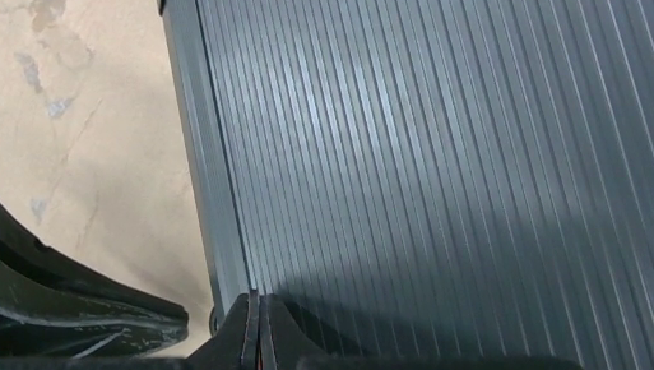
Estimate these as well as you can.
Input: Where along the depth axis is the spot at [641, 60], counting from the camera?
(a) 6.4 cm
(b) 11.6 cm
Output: b
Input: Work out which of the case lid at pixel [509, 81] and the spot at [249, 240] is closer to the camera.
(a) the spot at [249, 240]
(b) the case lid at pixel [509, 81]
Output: b
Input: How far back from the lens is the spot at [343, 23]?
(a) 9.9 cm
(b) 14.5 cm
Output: b
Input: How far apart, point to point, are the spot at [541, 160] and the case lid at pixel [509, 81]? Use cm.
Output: 1.9 cm
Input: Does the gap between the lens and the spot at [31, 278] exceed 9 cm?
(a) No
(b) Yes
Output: b
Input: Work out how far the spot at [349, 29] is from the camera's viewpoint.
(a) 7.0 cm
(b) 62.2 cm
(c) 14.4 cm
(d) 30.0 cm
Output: c
